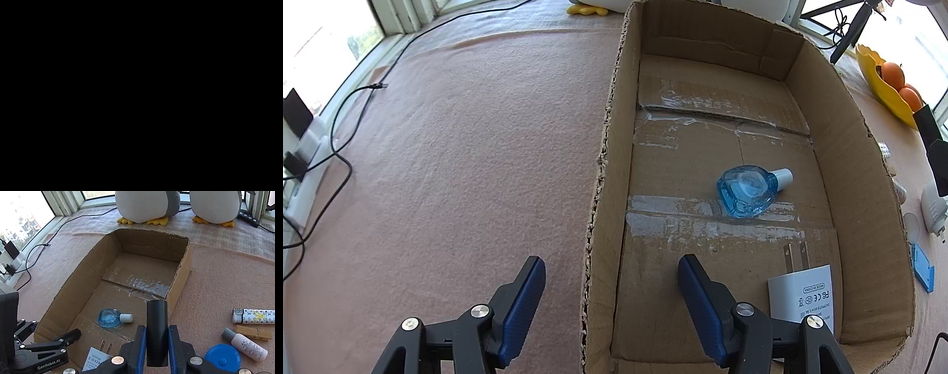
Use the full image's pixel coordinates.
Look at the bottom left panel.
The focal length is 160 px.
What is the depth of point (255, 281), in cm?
23.8
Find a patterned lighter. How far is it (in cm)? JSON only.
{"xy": [257, 316], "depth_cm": 19.5}
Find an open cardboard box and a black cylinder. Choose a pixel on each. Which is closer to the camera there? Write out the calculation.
Open cardboard box: pixel (183, 267), depth ≈ 21.2 cm
Black cylinder: pixel (156, 332), depth ≈ 11.3 cm
Depths: 11.3 < 21.2
Closer: black cylinder
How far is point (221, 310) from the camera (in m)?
0.224
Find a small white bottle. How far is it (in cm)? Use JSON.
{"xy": [246, 345], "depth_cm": 17.0}
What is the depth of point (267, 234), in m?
0.299
